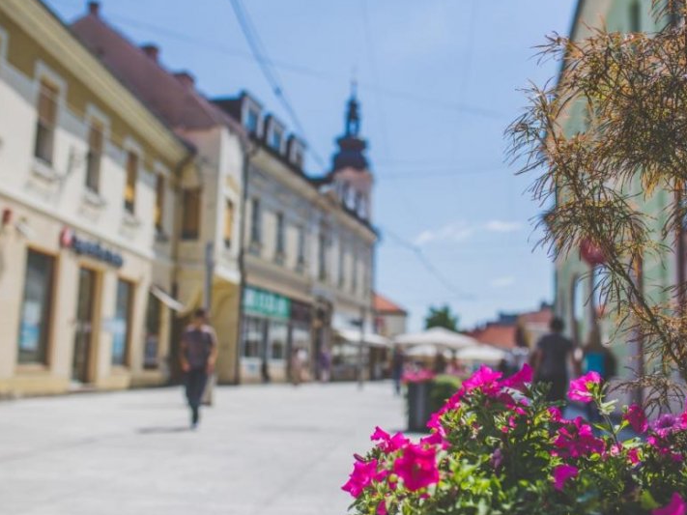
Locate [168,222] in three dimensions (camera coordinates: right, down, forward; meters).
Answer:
(-5.32, -1.06, 23.27)

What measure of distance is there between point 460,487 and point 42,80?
15.3 m

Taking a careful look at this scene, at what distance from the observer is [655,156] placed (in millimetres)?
2258

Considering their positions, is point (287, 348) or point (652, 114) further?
point (287, 348)

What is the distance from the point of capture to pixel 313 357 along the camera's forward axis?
35.8 metres

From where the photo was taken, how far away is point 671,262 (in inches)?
358

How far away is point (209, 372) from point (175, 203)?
1410 centimetres

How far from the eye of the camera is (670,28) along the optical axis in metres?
2.36

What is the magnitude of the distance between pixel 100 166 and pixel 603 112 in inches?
665

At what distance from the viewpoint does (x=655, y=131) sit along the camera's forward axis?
7.30ft

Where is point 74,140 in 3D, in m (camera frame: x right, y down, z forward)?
(-5.77, -2.51, 16.48)

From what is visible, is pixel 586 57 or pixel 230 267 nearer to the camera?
pixel 586 57

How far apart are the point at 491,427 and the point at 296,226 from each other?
3148cm

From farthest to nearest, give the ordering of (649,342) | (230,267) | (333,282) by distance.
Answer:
(333,282) → (230,267) → (649,342)

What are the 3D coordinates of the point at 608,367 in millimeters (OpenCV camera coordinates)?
(3858, 1605, 11098)

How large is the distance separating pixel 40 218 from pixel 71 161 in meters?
1.82

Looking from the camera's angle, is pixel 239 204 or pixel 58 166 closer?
pixel 58 166

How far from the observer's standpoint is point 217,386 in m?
24.5

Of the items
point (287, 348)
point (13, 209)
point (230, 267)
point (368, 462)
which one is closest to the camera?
point (368, 462)

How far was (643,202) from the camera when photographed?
285 cm

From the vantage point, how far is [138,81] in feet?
85.2

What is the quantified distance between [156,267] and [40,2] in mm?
9370

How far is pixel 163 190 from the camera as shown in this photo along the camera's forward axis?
2269cm
